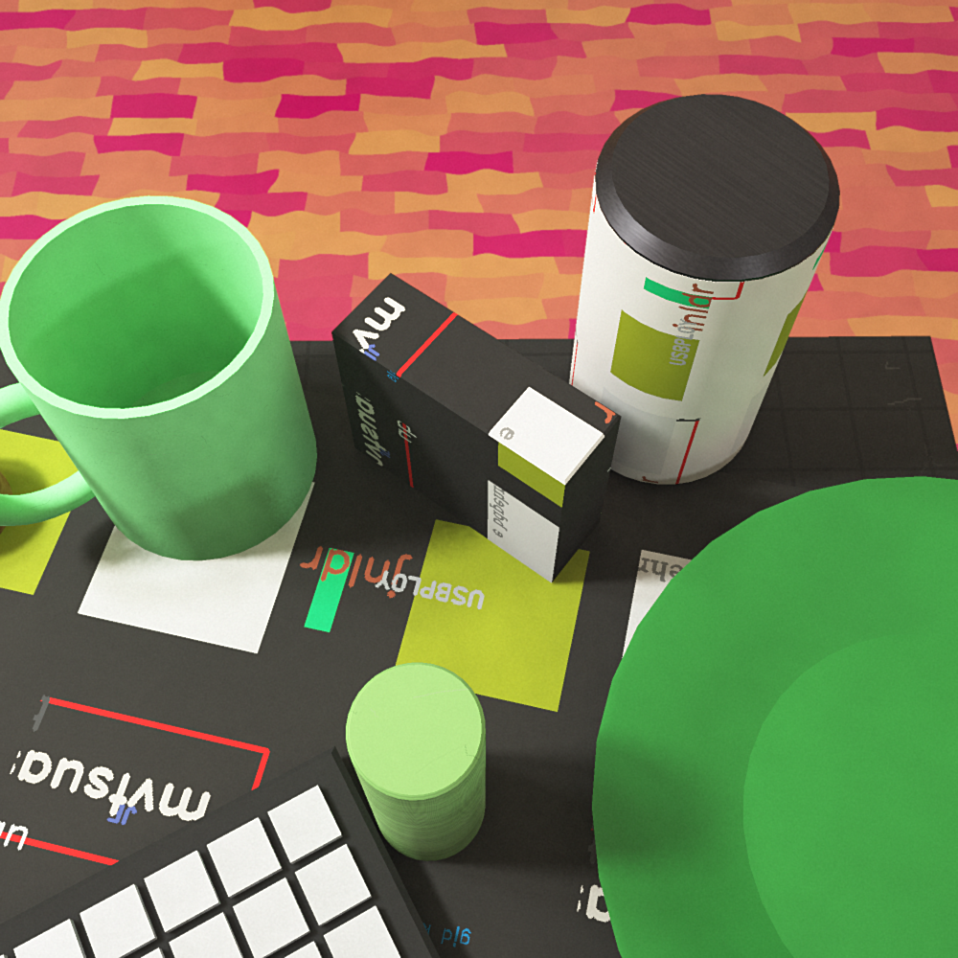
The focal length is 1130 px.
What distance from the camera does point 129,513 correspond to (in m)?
0.36

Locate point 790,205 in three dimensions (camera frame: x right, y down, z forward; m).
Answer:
(0.082, -0.072, 0.297)

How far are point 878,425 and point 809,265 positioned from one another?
12.5cm

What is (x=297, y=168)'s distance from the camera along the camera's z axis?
53.35 inches

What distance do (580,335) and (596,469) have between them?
1.90 inches

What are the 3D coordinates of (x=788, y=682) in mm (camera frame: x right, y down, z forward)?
(98, 64, 358)

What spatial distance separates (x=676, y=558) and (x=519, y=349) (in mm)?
100

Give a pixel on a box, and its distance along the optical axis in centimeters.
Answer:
[475,424], 32.5 centimeters

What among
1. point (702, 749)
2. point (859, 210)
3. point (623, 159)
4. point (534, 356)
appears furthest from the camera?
point (859, 210)

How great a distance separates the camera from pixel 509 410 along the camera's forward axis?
0.33 m

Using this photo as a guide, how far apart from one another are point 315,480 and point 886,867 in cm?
22.0

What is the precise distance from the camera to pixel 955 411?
1192 millimetres

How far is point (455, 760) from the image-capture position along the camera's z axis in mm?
267

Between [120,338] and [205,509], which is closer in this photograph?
[205,509]

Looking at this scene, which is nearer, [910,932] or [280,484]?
[910,932]

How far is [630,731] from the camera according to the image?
334 millimetres

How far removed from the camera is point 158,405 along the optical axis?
303 mm

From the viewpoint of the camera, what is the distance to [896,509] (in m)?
0.37

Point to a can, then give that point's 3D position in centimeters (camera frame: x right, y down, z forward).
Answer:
(696, 276), at (5.6, -5.2, 29.2)
